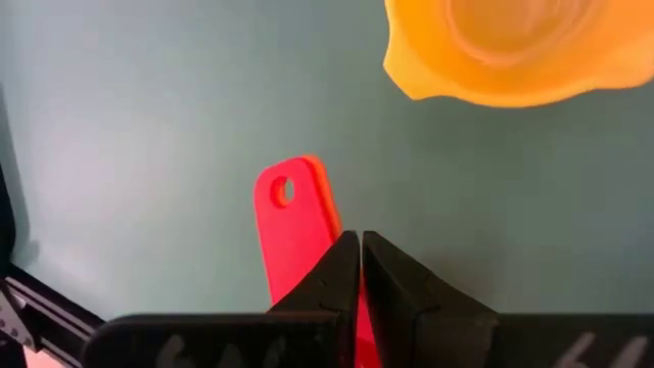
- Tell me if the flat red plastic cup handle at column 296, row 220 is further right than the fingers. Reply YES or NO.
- NO
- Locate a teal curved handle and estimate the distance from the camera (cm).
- Teal curved handle not found
